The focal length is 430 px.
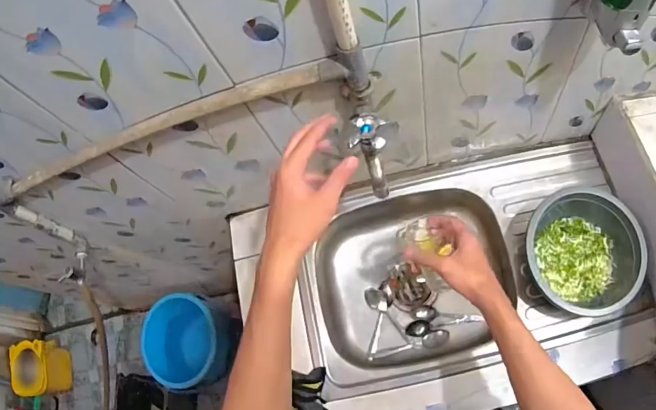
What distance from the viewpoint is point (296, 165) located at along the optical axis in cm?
45.9

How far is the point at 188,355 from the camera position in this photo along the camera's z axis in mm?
1283

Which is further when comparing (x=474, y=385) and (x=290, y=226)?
(x=474, y=385)

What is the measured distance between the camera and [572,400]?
365mm

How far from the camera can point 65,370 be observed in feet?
5.454

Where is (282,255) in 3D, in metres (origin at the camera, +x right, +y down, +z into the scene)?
(-0.046, 0.050, 0.435)

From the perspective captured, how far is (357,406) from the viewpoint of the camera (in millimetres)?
727

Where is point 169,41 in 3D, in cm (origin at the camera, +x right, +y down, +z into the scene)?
(-18.6, -19.1, 45.2)

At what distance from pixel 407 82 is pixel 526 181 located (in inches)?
15.70

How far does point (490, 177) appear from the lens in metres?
0.858

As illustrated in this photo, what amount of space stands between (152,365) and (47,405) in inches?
40.21

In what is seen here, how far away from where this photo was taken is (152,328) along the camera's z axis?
1310mm

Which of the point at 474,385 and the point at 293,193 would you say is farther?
the point at 474,385

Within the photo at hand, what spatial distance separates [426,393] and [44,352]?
1.647m

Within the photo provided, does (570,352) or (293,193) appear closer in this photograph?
(293,193)

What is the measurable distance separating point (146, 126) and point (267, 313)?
13.43 inches

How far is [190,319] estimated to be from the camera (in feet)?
4.269

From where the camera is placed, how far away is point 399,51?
0.540m

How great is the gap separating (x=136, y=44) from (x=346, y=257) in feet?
2.075

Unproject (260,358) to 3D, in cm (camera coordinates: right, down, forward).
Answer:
(-6.8, 14.5, 39.5)

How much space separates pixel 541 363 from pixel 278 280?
301 millimetres
